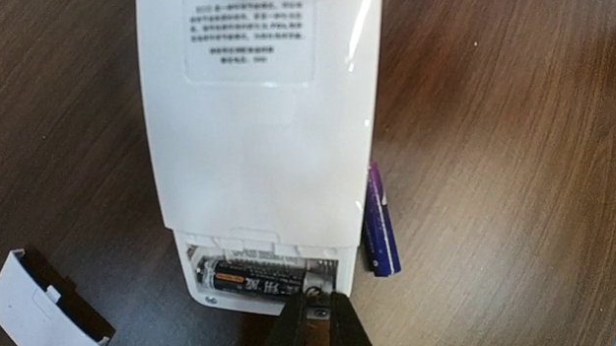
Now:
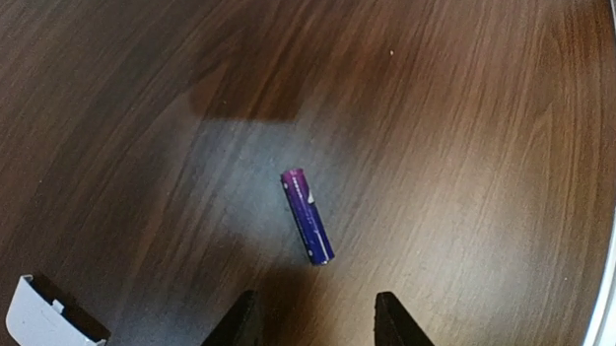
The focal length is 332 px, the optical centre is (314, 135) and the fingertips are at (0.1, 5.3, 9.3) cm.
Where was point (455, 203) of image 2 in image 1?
[522, 220]
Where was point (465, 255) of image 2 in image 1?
[523, 277]
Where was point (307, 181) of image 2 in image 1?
[380, 179]
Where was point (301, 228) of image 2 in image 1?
[370, 234]
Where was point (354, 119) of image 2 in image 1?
[434, 112]
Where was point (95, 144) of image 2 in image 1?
[117, 99]
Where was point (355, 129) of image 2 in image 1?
[434, 123]
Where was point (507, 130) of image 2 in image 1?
[575, 148]
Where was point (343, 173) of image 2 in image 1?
[417, 173]
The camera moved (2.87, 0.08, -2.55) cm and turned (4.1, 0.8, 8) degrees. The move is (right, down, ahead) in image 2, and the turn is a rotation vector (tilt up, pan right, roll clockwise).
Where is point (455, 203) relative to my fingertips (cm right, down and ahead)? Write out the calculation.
Same point in image 1: (522, 220)
Lens distortion: too large to triangulate
Depth by eye ≈ 15.3 cm
Right of the camera ≈ 7.0 cm
Down from the camera ≈ 3.4 cm
From the fingertips = (right, down, depth) − fingertips = (7.0, 3.4, 15.3) − (0.1, 5.3, 9.3) = (6.9, -1.9, 6.0) cm
Between the fingers? no
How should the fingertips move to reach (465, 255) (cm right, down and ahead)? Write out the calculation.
Same point in image 1: (523, 277)
Lens distortion: too large to triangulate
Depth by eye ≈ 14.5 cm
Right of the camera ≈ 7.4 cm
Down from the camera ≈ 5.9 cm
From the fingertips = (right, down, depth) − fingertips = (7.4, 5.9, 14.5) − (0.1, 5.3, 9.3) = (7.3, 0.6, 5.2) cm
Between the fingers? no
